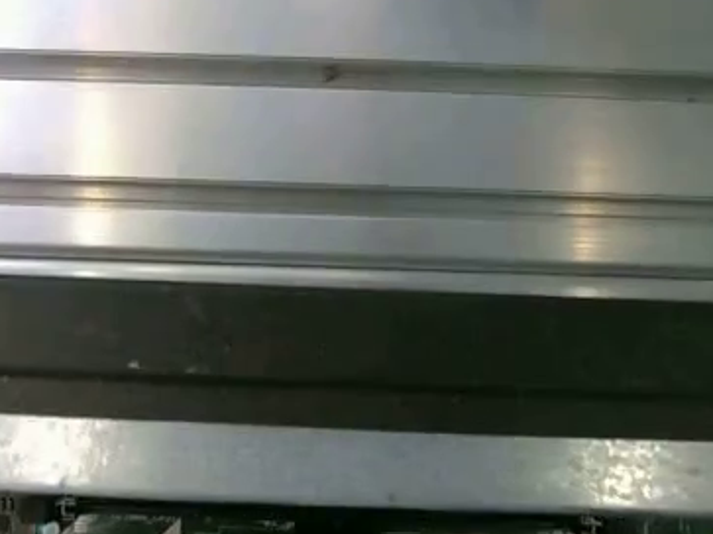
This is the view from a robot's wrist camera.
Operator: how far away is pixel (334,250) from the camera in this shot
Robot: 24.3 cm
Operator: how far away is pixel (110,177) from the camera in this shot
Robot: 23.8 cm
Operator: how far away is pixel (495,128) from the camera in this shot
Robot: 24.9 cm
Operator: how far away is pixel (370,132) from the camera in this shot
Robot: 24.6 cm
Operator: how far away is pixel (40,234) from the camera in this shot
Robot: 23.5 cm
Operator: how far away is pixel (354,173) from the camera in this shot
Robot: 24.5 cm
Operator: Please determine how far apart pixel (370,132) and pixel (199,85) are.
Robot: 5.6 cm
Operator: If I'm looking through this camera, how far away is pixel (199,85)?
Robot: 24.2 cm
